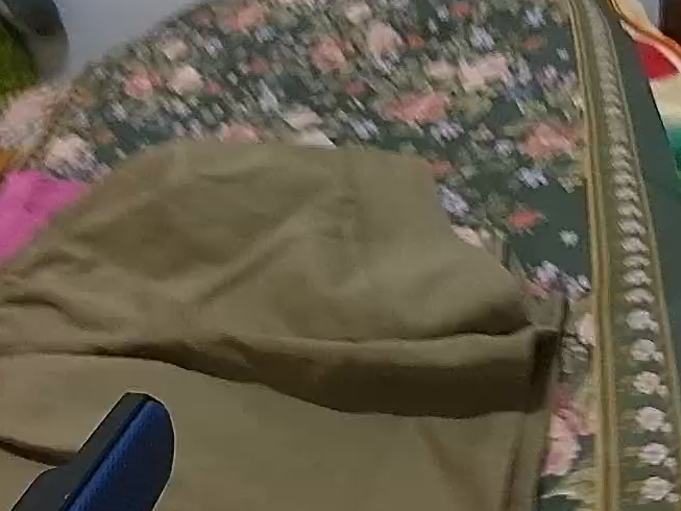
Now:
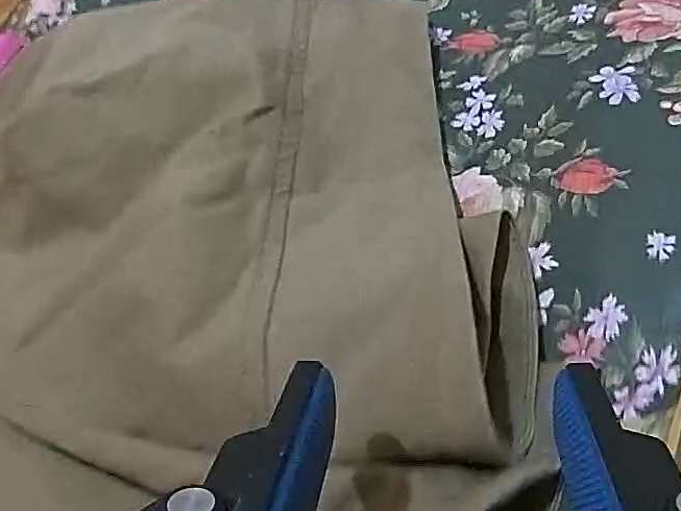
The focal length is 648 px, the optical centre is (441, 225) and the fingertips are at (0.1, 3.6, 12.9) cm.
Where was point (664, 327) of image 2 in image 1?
[577, 268]
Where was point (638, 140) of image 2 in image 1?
[549, 200]
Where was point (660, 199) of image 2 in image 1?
[566, 221]
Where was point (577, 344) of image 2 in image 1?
[533, 286]
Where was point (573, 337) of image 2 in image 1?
[532, 283]
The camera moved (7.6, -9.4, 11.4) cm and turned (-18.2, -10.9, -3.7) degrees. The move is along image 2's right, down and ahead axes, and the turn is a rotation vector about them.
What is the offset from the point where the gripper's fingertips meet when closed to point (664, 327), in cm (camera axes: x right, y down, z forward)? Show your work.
In image 1: (577, 268)
Lens distortion: small
Without the rotation = (577, 268) rotated by (18.2, 10.9, 3.7) degrees = (723, 68)
Shift in y = 68 - 327 = -259 px
Pixels from centre = 68 - 225 = -157 px
Depth = (focal length · move down - pixels from centre · move ahead) / shift = (648 · (-9.4) - (-157) · 11.4) / (-259) = (-6091.2 - (-1789.8)) / (-259) = -4301.4 / (-259) = 16.6 cm
Right of the camera ≈ 6.0 cm
Down from the camera ≈ 2.8 cm
Offset = (right, down, depth) - fingertips = (6.0, 2.8, 16.6) - (0.1, 3.6, 12.9) = (5.9, -0.8, 3.7) cm
Between the fingers? no
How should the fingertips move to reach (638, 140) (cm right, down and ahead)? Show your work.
In image 1: (549, 200)
Lens distortion: small
Without the rotation = (549, 200) rotated by (18.2, 10.9, 3.7) degrees = (703, -12)
Shift in y = -12 - 140 = -152 px
Pixels from centre = -12 - 225 = -237 px
Depth = (focal length · move down - pixels from centre · move ahead) / shift = (648 · (-9.4) - (-237) · 11.4) / (-152) = (-6091.2 - (-2701.8)) / (-152) = -3389.4 / (-152) = 22.3 cm
Right of the camera ≈ 7.1 cm
Down from the camera ≈ -3.1 cm
Offset = (right, down, depth) - fingertips = (7.1, -3.1, 22.3) - (0.1, 3.6, 12.9) = (7.0, -6.7, 9.4) cm
Between the fingers? no
